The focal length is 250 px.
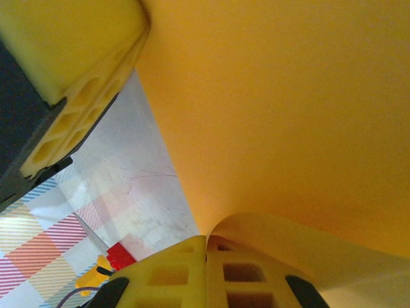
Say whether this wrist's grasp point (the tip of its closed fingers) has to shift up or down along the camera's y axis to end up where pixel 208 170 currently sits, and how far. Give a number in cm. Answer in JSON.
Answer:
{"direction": "up", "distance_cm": 2.9}

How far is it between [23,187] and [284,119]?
0.274ft

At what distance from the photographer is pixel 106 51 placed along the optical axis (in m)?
0.07

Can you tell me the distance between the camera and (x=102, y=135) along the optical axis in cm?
16.6

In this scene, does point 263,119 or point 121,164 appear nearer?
point 263,119

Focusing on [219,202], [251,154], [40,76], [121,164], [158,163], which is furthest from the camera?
[121,164]

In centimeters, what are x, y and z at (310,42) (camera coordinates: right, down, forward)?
(2.1, -2.2, 4.9)

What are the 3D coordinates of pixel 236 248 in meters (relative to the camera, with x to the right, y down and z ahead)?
(0.011, 0.029, 0.078)

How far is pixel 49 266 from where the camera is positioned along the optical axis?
0.64 meters

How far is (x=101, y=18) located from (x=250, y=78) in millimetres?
42

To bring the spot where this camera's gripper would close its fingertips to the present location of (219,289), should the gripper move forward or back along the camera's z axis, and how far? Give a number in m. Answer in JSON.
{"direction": "back", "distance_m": 0.035}

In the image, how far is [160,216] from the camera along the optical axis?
0.16m

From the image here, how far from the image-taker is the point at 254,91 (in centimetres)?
6.4

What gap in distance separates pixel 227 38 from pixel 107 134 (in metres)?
0.12

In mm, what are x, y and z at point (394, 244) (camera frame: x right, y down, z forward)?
(44, 20, 57)

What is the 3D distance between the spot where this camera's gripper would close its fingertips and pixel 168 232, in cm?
8.4

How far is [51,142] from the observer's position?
0.258 feet

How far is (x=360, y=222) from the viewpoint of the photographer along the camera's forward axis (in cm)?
6.1

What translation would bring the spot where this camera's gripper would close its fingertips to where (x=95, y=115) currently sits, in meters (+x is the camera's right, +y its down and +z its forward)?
(-0.043, -0.050, 0.005)

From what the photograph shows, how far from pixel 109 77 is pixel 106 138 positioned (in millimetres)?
92

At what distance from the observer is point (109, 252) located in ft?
1.10

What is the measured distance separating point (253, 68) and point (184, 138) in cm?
4.4

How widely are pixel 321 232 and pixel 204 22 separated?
0.07m

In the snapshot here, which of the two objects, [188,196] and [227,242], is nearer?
[227,242]

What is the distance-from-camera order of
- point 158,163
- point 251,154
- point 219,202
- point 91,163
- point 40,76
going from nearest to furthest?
1. point 40,76
2. point 251,154
3. point 219,202
4. point 158,163
5. point 91,163

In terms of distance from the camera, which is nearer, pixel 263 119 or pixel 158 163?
pixel 263 119

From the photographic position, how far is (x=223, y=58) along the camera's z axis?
65mm
